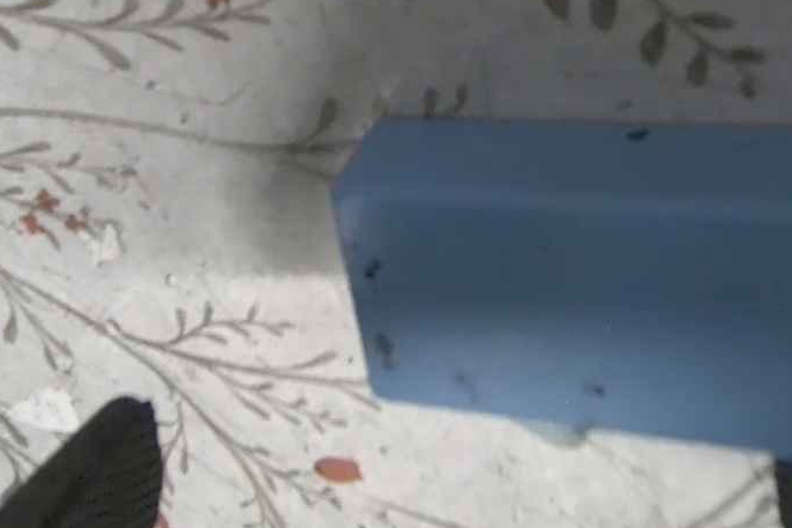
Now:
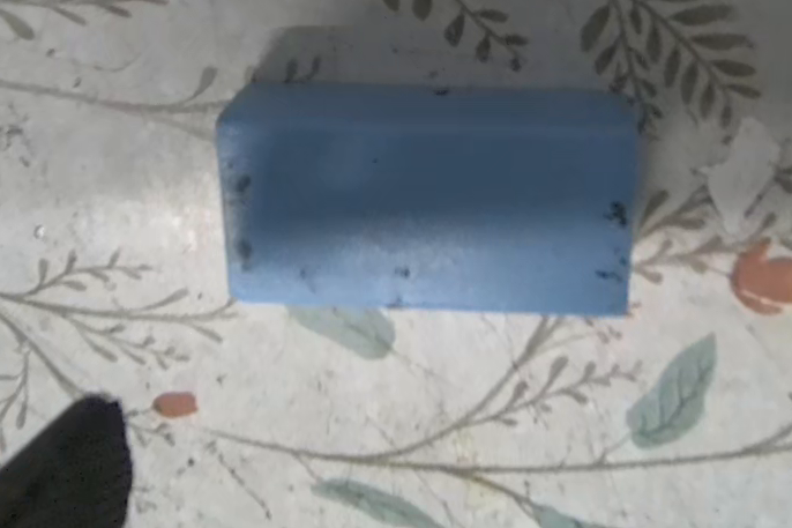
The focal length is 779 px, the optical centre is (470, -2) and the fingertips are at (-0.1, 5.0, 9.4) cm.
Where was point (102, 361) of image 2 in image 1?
[255, 417]
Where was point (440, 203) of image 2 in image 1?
[642, 309]
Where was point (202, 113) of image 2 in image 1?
[328, 155]
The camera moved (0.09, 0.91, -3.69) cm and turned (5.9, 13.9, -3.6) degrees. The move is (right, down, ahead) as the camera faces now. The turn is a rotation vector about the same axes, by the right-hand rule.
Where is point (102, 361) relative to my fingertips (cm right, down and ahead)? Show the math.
In image 1: (255, 417)
Lens distortion: small
With the camera's turn undone = (255, 417) rotated by (-5.9, -13.9, 3.6) degrees = (-27, 560)
Parallax in y = 560 - 361 = 199 px
Pixels from centre = 560 - (-2) = 562 px
Depth = (focal length * move down - pixels from centre * move ahead) / parallax = (779 * 0.91 - 562 * (-3.69)) / 199 = (708.89 - (-2073.78)) / 199 = 2782.67 / 199 = 14.0 cm
Right of the camera ≈ -6.6 cm
Down from the camera ≈ 6.1 cm
Offset = (right, down, depth) - fingertips = (-6.6, 6.1, 14.0) - (-0.1, 5.0, 9.4) = (-6.5, 1.1, 4.6) cm
Is that point where the fingertips would close? no
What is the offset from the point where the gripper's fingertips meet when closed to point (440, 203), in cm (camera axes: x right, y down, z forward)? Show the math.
In image 1: (642, 309)
Lens distortion: small
With the camera's turn undone = (642, 309) rotated by (-5.9, -13.9, 3.6) degrees = (431, 403)
Parallax in y = 403 - 203 = 200 px
Pixels from centre = 403 - (-2) = 405 px
Depth = (focal length * move down - pixels from centre * move ahead) / parallax = (779 * 0.91 - 405 * (-3.69)) / 200 = (708.89 - (-1494.45)) / 200 = 2203.34 / 200 = 11.0 cm
Right of the camera ≈ -0.4 cm
Down from the camera ≈ 2.7 cm
Offset = (right, down, depth) - fingertips = (-0.4, 2.7, 11.0) - (-0.1, 5.0, 9.4) = (-0.3, -2.3, 1.6) cm
Is that point where the fingertips would close? no
